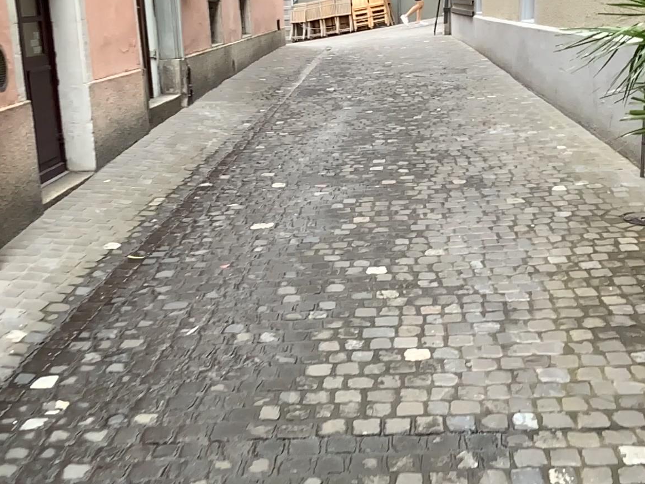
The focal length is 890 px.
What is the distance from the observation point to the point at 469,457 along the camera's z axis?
260 centimetres

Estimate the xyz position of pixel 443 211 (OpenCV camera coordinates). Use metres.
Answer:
(0.68, -0.17, 4.94)

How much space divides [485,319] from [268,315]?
0.89 m

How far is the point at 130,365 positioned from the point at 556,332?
1593mm

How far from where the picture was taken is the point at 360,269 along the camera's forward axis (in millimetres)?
4142

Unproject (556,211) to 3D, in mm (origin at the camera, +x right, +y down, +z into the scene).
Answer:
(1290, -167, 4810)

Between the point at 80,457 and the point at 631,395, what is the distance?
1742 millimetres

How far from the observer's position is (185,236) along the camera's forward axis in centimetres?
492

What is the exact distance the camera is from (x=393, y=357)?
10.7 feet

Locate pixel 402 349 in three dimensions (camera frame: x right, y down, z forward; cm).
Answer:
(30, 40, 330)

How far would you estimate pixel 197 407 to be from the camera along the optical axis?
302cm

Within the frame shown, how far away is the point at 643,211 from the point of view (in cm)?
475

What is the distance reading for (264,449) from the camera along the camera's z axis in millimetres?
2741

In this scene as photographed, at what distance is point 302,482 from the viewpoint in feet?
8.40

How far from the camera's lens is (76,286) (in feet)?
13.7
